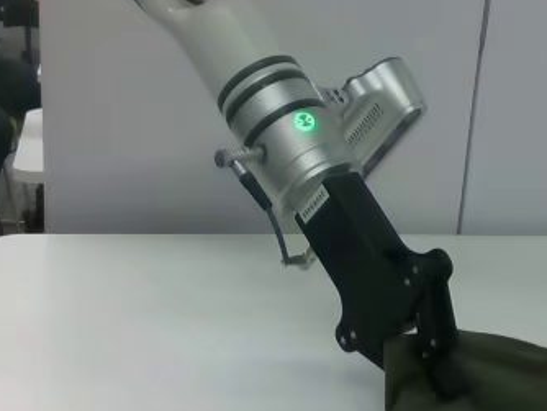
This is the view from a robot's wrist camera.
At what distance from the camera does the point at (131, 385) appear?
About 63.3 cm.
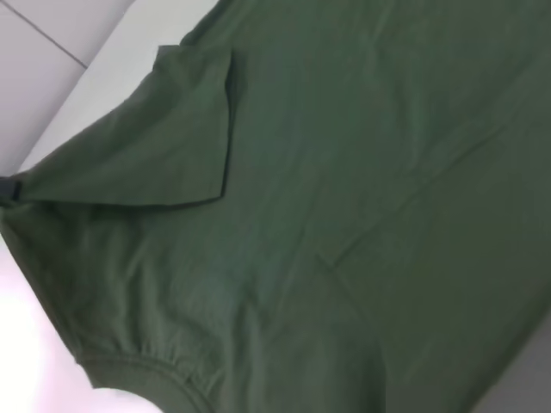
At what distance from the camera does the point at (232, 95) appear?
About 53.0 cm.
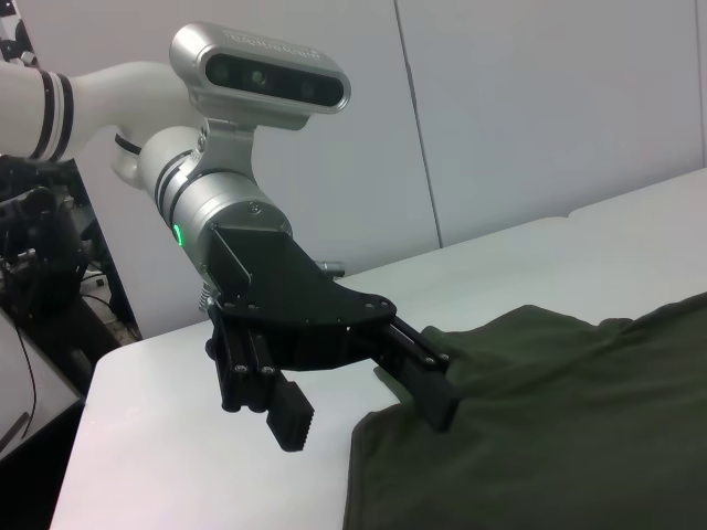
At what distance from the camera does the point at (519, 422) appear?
About 47.7 cm.
